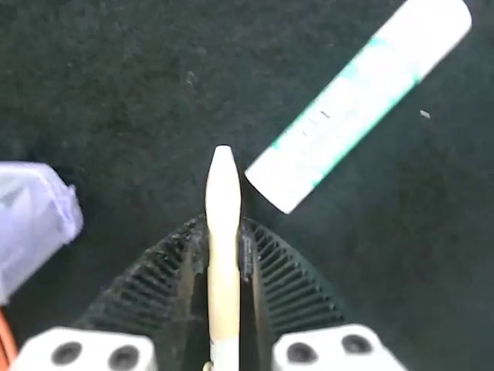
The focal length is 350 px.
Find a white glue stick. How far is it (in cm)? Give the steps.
Location: (424, 28)
Endpoints: (338, 74), (382, 116)
Apparent span = √((382 − 338)² + (116 − 74)²) = 61 px
True span ≈ 2.5 cm
Distance = focal length × true span / apparent span = 350 × 2.5 / 61 = 14.3 cm
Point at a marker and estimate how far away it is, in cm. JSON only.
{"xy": [224, 201], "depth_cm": 12.5}
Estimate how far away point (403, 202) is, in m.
0.15
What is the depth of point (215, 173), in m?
0.12
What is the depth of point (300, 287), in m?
0.10
